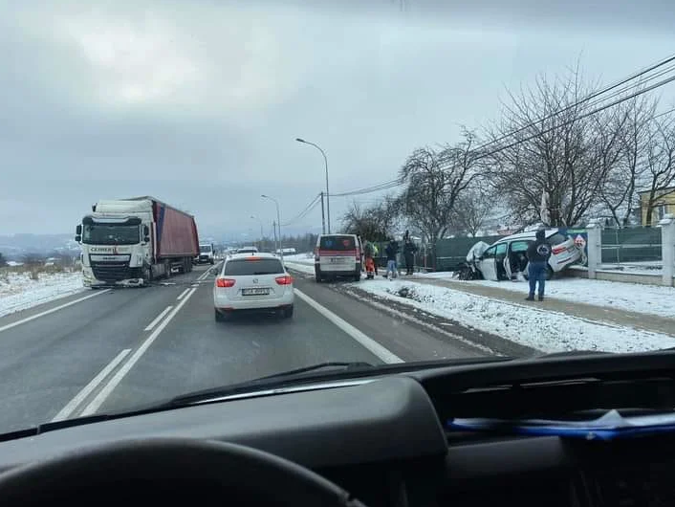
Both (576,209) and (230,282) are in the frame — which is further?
(576,209)

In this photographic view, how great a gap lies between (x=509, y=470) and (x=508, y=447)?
0.08m

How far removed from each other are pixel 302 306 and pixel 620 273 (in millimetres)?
10760

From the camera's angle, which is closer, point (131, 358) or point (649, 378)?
point (649, 378)

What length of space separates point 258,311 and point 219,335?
7.40 ft

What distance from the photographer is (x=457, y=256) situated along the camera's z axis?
32.2m

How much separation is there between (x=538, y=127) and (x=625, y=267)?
797cm

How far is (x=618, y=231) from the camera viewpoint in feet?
71.6

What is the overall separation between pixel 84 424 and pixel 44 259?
58972 millimetres

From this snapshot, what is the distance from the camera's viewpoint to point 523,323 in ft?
37.7

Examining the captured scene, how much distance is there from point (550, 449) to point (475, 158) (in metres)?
34.8

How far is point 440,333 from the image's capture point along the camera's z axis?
11008mm

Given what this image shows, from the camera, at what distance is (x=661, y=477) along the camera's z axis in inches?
78.3

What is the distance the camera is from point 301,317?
1370cm

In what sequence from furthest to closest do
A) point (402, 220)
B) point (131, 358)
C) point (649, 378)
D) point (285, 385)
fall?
point (402, 220) → point (131, 358) → point (285, 385) → point (649, 378)

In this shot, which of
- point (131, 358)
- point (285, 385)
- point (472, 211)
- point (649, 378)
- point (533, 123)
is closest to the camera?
point (649, 378)

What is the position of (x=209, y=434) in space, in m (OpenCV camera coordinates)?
(-0.40, 0.57, 1.94)

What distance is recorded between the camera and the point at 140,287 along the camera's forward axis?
26000 millimetres

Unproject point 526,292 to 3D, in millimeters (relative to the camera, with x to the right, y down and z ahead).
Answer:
(5541, 1137, 18022)

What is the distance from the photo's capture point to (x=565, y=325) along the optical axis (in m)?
11.0

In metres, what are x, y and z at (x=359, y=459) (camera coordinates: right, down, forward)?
(0.06, 0.57, 1.69)

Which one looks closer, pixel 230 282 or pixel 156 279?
pixel 230 282

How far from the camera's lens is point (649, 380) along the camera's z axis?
2697 millimetres
